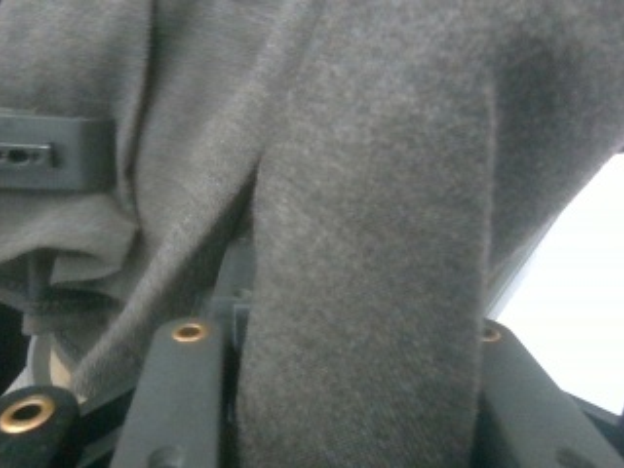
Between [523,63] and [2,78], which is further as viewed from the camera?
[2,78]

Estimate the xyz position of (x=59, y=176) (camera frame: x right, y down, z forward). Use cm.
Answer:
(-7.6, -1.7, 12.0)

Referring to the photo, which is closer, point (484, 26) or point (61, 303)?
point (484, 26)

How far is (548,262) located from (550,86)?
0.179m

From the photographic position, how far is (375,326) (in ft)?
0.209

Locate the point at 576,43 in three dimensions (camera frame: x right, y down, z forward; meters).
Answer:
(0.038, -0.027, 0.064)

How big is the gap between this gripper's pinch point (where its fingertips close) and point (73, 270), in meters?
0.079

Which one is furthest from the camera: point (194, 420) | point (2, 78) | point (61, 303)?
point (61, 303)

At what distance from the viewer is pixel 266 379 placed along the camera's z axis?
0.220ft

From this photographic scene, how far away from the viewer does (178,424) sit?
5.8cm

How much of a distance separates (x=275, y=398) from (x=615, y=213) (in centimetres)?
21.8

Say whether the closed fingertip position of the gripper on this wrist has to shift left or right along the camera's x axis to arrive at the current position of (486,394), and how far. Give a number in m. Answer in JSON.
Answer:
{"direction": "right", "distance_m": 0.029}

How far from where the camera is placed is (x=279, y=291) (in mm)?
70

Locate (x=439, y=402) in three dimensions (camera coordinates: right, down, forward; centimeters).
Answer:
(1.8, 2.5, 6.3)

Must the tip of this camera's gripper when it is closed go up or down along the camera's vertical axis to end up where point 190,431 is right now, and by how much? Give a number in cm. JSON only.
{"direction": "down", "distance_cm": 1.9}

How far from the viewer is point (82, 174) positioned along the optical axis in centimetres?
12.4

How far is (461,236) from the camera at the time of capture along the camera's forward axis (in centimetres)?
6.4

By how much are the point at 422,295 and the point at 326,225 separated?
0.018m

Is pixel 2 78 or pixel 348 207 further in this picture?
pixel 2 78

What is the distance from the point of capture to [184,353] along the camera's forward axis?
7.3 centimetres

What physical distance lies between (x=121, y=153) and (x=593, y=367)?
0.212m

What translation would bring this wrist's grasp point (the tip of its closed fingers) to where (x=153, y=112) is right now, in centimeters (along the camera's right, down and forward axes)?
(-4.9, -4.8, 1.9)

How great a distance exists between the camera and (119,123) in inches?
5.17

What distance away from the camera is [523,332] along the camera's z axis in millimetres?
212

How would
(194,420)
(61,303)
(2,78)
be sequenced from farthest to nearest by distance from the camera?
1. (61,303)
2. (2,78)
3. (194,420)
